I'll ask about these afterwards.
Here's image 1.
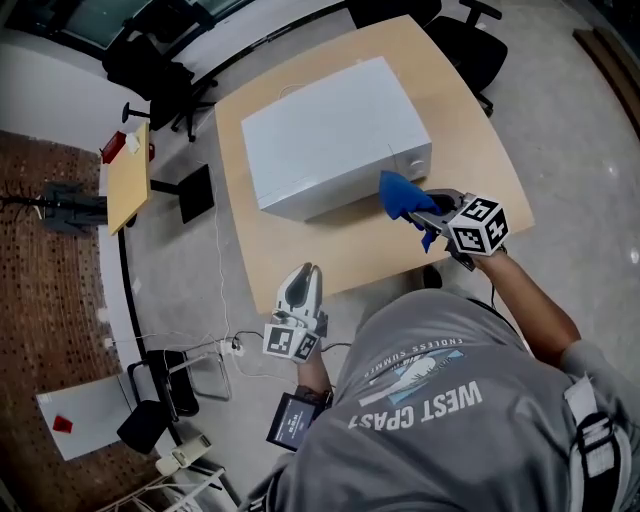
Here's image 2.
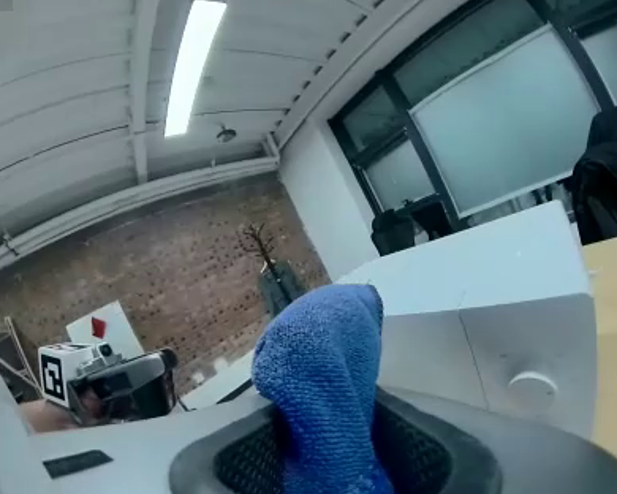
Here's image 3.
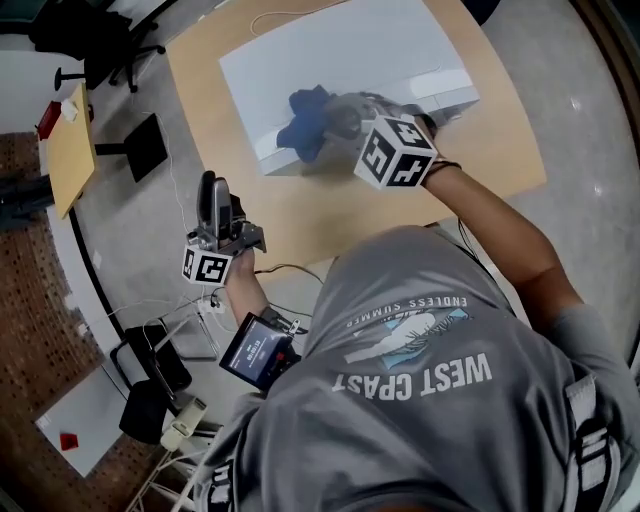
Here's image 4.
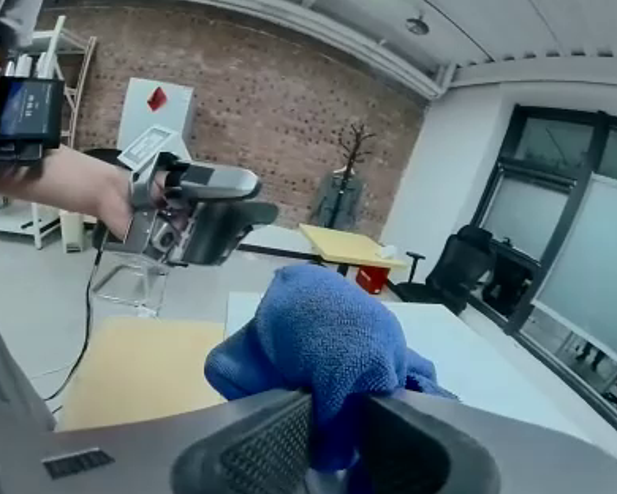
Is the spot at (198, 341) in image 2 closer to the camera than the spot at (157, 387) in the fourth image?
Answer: Nope
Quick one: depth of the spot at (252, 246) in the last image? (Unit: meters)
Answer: 2.88 meters
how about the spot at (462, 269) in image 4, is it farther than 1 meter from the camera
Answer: Yep
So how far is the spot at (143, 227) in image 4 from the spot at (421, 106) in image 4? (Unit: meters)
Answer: 3.61 meters
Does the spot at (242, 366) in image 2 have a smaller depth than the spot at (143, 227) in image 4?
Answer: Nope
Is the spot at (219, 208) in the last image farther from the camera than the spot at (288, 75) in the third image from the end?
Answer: Nope
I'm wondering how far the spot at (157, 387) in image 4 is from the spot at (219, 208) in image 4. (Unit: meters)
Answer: 0.34 meters
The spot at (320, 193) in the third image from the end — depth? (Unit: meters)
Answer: 3.30 meters
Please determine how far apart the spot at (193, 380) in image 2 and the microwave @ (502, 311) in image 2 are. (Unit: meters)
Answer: 3.14 meters
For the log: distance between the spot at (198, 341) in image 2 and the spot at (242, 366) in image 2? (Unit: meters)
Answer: 0.62 meters
